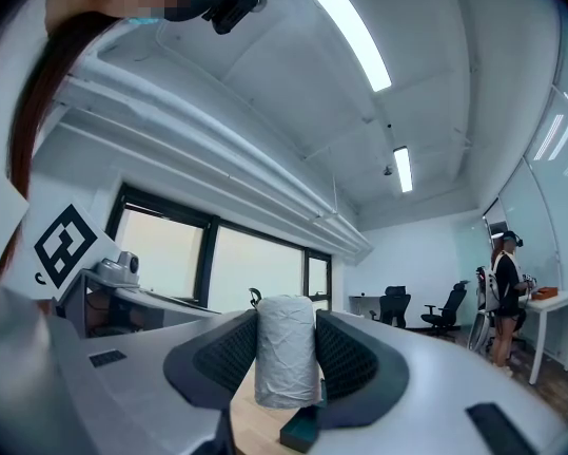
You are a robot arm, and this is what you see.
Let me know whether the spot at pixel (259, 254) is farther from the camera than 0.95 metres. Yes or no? Yes.
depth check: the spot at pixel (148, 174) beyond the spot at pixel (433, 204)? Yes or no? No.
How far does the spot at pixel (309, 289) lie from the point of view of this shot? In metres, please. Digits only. 2.66
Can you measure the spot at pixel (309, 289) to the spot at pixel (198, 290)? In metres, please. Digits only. 1.89
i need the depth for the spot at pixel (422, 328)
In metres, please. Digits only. 2.39
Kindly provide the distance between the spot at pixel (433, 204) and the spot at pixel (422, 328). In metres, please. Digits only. 2.90
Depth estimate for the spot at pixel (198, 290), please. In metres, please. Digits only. 1.33
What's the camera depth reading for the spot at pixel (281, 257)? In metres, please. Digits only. 2.34
